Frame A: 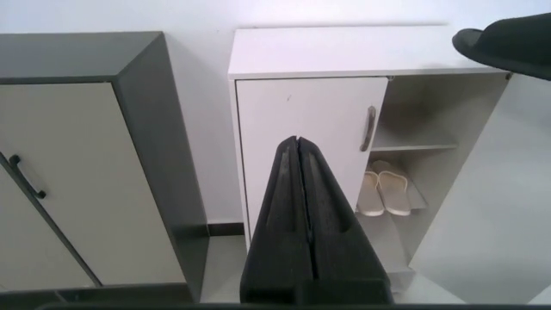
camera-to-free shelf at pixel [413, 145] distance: 58.3 cm
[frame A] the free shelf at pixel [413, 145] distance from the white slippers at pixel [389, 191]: 17.3 cm
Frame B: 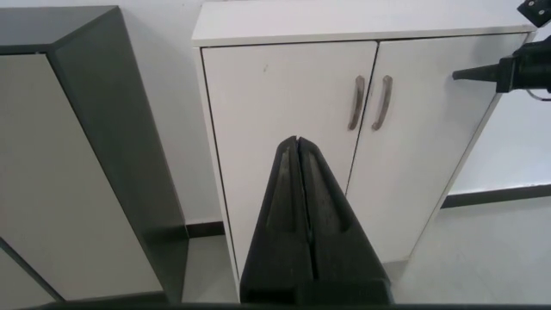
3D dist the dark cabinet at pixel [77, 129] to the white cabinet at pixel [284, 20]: 33.0 cm
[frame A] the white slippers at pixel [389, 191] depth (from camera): 71.4 cm
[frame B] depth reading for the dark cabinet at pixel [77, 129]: 39.0 cm
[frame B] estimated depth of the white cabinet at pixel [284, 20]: 39.9 cm
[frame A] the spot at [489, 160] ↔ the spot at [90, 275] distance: 93.1 cm
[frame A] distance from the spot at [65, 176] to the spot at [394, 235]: 84.5 cm
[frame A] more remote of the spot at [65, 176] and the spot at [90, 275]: the spot at [90, 275]
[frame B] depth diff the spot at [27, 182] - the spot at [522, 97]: -35.0 cm
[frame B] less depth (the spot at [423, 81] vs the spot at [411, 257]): the spot at [423, 81]
